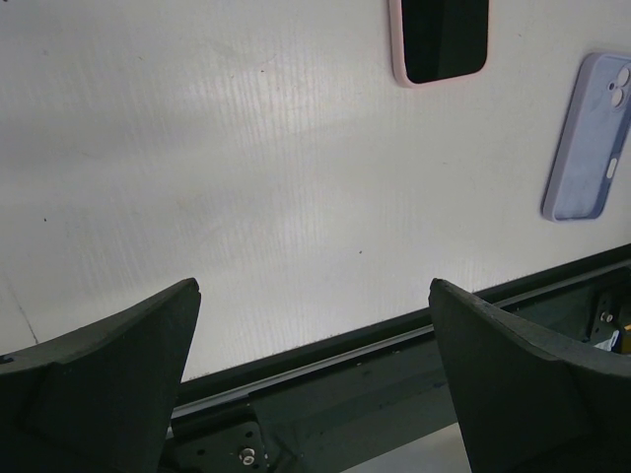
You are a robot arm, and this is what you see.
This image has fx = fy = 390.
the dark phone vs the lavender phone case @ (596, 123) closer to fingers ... the dark phone
